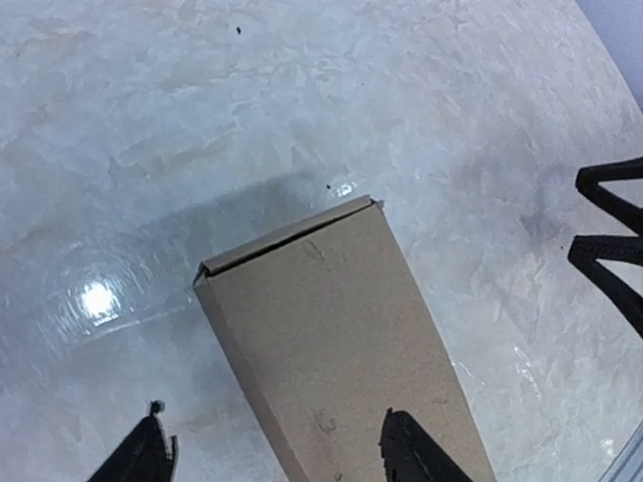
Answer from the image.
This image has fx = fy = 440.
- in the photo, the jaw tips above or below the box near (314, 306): below
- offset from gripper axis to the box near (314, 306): right by 1.9 cm; down by 3.1 cm
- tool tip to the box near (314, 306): 9.8 cm
